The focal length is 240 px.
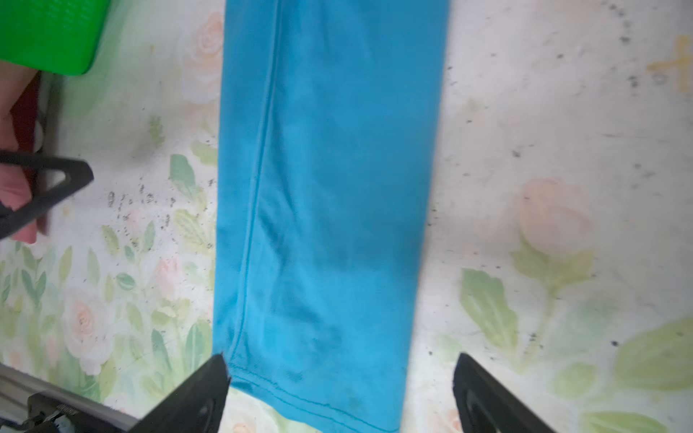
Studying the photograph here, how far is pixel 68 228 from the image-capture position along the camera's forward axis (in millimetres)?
328

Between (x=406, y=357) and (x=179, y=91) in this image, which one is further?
(x=179, y=91)

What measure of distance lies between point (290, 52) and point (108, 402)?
0.438 m

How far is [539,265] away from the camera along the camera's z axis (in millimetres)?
146

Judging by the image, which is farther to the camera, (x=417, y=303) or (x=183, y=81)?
(x=183, y=81)

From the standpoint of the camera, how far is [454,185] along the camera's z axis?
0.161 metres

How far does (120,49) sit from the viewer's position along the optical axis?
0.920 feet

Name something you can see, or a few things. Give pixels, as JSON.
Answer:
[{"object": "green perforated basket", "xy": [48, 34]}]

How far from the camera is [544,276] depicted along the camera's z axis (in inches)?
5.72

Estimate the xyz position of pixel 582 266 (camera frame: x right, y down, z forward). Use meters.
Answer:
(0.140, 0.020, 0.139)

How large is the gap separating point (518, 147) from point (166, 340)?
358 millimetres

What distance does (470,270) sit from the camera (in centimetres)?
15.9

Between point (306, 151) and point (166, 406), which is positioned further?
point (306, 151)

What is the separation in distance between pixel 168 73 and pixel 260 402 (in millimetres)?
321

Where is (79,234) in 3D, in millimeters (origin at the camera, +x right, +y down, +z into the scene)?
(-342, 6, 319)

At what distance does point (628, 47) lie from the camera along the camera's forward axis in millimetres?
131

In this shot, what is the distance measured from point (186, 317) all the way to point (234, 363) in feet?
0.277

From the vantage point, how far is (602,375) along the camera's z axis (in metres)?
0.137
